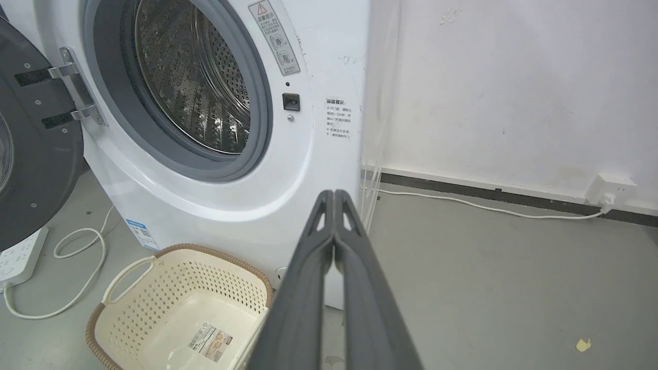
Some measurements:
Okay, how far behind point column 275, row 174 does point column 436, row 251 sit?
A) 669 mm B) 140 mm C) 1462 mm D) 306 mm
D
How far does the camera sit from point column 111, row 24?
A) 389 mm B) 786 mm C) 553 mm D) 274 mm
A
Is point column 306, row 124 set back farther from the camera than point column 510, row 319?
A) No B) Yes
A
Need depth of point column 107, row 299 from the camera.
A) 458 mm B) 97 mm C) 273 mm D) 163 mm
A
